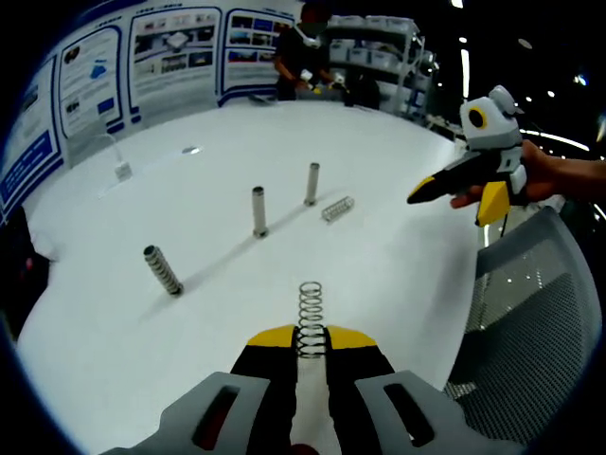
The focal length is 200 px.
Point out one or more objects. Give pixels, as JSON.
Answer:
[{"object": "small coil spring", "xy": [310, 307]}]

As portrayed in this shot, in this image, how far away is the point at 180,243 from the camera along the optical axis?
197 millimetres

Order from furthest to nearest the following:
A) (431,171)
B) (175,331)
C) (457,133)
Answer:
(457,133), (431,171), (175,331)

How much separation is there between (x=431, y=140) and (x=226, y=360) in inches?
47.49

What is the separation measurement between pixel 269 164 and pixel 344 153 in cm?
19.0

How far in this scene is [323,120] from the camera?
0.703m

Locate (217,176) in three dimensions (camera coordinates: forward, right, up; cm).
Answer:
(30.6, -15.0, 9.4)

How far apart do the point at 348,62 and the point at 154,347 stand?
279.2 cm

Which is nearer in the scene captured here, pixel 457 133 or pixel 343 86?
pixel 343 86

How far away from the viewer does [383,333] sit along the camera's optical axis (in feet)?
0.491

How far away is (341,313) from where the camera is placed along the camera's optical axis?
0.162m

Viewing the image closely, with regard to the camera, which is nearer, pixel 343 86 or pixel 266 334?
pixel 266 334

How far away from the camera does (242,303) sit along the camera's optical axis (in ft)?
0.522

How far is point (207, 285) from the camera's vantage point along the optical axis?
0.166m

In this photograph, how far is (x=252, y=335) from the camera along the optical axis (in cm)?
14.0

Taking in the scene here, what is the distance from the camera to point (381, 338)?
0.479ft

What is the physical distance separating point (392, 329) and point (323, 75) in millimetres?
1653

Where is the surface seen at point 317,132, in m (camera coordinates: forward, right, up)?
(0.556, 0.035, 0.303)
